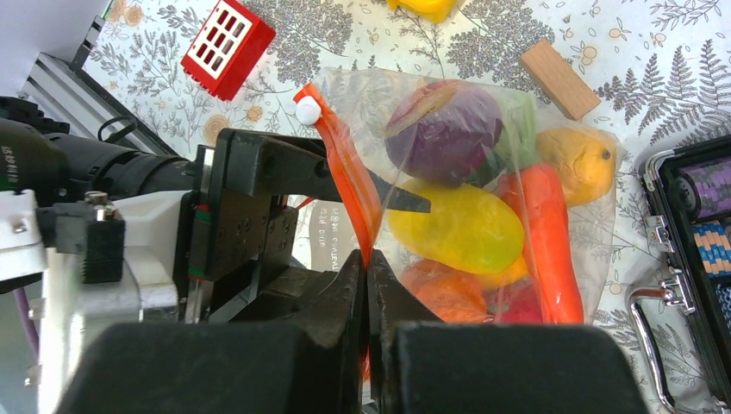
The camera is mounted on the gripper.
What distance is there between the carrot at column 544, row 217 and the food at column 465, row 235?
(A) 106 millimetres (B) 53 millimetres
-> B
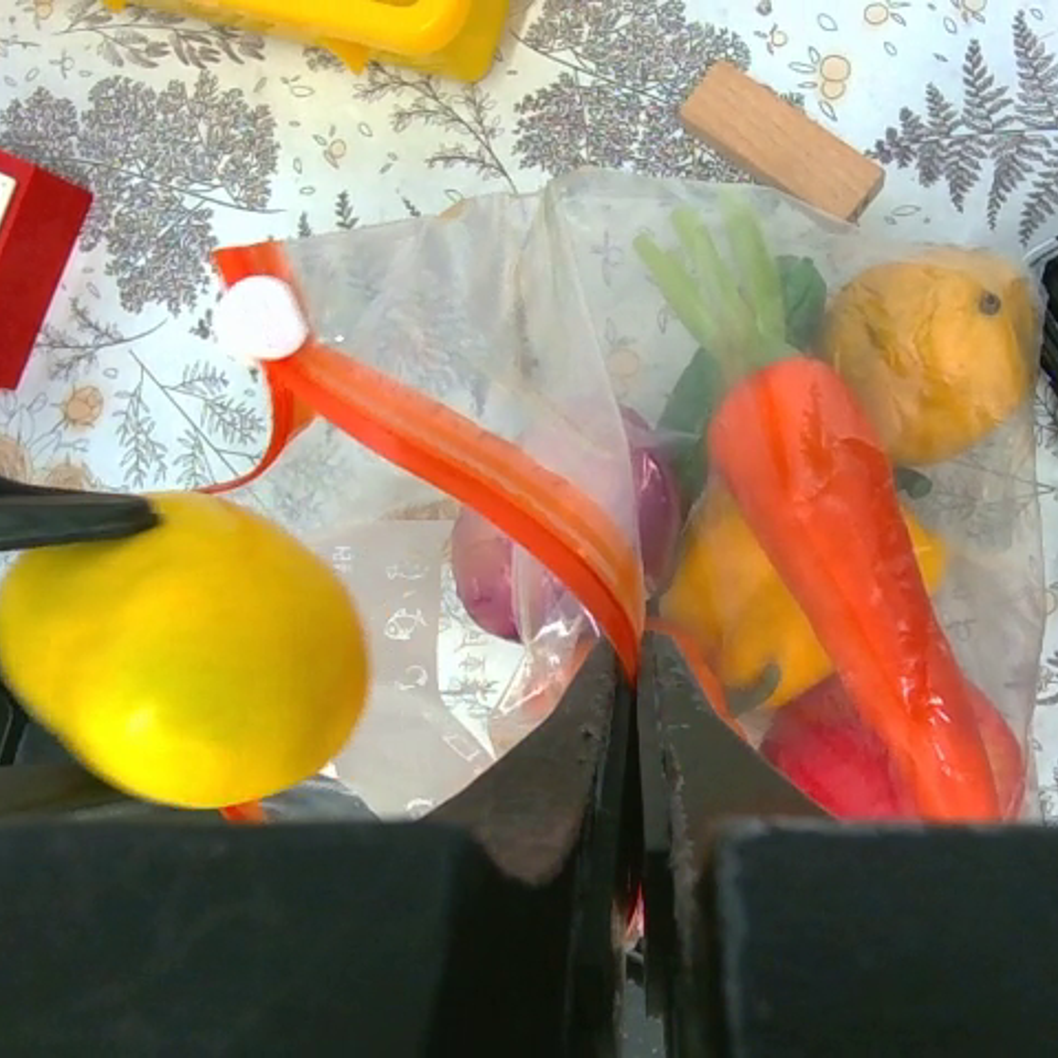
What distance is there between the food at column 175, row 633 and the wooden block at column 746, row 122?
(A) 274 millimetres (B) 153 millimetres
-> A
